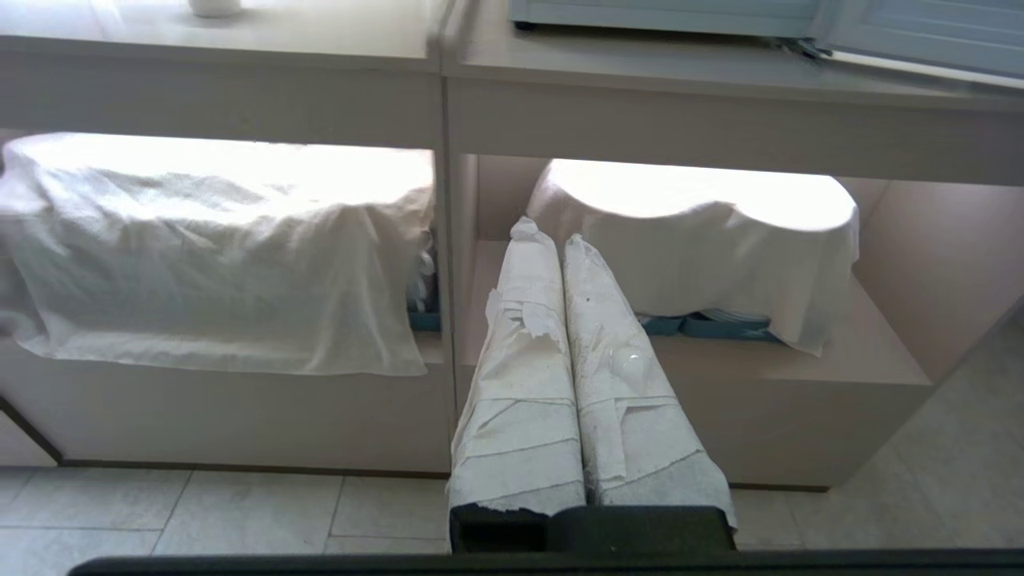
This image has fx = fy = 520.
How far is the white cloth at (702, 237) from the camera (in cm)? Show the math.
Physical span ≈ 54.4 cm
Edge pixels: (532, 197), (849, 272)
Span in pixels = √((849 − 532)² + (272 − 197)²) = 326 px
Depth = focal length × physical span ÷ span in pixels = 520 × 54.4 ÷ 326 = 86.8 cm
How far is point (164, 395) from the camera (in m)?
0.944
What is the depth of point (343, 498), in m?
1.113
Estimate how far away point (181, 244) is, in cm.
84.1
